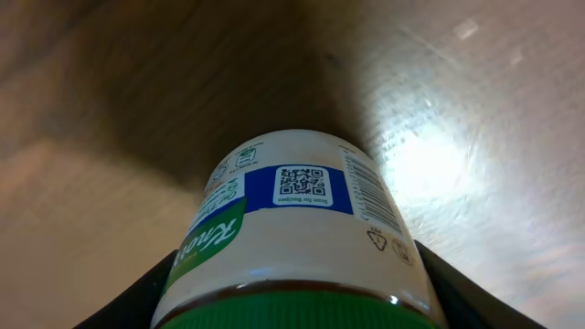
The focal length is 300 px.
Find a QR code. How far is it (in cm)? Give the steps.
Pixel: (302, 184)
Endpoints: (275, 184), (330, 186)
Apparent size = √((330 − 275)² + (186 − 184)²) = 55 px
True size ≈ 1.2 cm
Depth = focal length × true size / apparent size = 300 × 1.2 / 55 = 6.5 cm
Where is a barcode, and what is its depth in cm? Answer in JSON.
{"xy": [377, 208], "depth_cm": 6.7}
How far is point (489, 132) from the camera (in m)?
0.101
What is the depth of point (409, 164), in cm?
10.8
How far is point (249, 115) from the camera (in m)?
0.099
